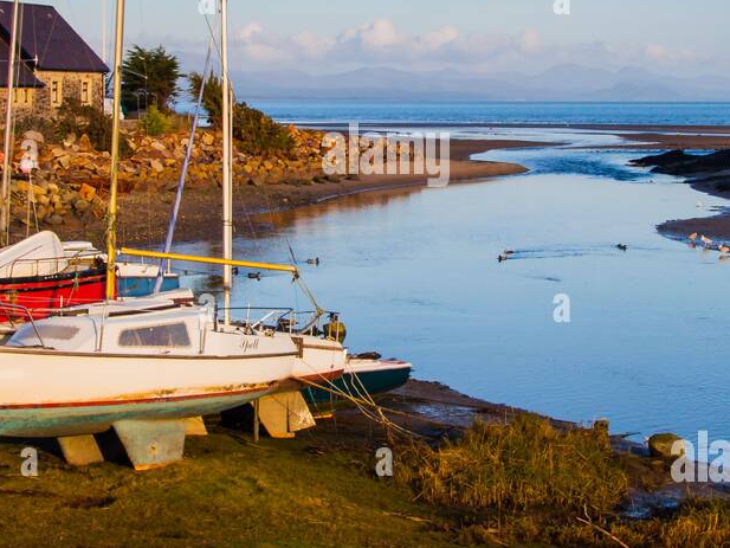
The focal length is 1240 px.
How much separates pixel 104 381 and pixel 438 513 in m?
4.54

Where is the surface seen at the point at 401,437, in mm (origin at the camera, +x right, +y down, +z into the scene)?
(570, 2518, 19351)

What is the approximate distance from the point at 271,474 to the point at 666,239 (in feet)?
110

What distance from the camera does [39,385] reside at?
15.8 m

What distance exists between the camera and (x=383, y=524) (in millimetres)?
14667

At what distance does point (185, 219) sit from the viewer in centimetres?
4949

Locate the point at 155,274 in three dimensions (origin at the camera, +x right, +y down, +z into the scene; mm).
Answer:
(-4502, -9, 26817)

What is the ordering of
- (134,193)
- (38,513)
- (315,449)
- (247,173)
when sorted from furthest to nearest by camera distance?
(247,173) → (134,193) → (315,449) → (38,513)

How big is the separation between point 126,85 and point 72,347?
54754 mm

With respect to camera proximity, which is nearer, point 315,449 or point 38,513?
point 38,513

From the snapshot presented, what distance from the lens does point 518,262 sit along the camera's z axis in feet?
138

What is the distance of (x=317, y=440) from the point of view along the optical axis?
63.9 ft

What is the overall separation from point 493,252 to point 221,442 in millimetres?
26902

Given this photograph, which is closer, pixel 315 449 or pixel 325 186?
pixel 315 449

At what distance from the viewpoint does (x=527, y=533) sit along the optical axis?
1468cm

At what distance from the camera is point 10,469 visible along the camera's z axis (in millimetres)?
16181

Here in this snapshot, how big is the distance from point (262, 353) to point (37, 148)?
3664 centimetres

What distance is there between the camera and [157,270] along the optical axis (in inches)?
1070

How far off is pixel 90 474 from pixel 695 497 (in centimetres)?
766

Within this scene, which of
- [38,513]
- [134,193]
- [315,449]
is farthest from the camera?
[134,193]

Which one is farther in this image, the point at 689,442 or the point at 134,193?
the point at 134,193

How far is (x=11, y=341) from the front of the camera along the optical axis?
16.4 meters

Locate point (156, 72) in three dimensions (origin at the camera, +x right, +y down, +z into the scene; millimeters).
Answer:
(-11740, -11351, 69717)
